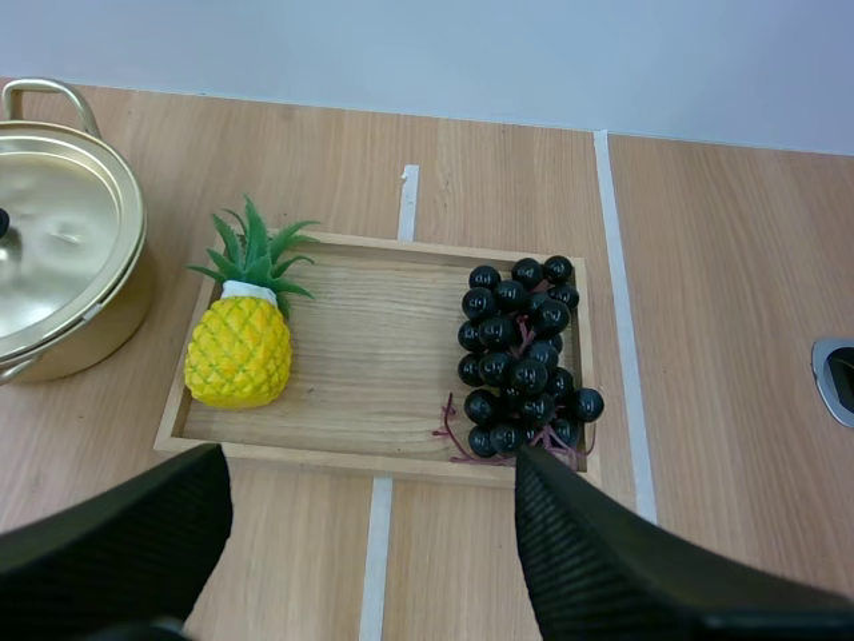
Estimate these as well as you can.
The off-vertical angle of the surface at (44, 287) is 86 degrees.
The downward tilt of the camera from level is 64 degrees.
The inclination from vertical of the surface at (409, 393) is 89 degrees.
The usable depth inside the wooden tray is 1.6 cm.
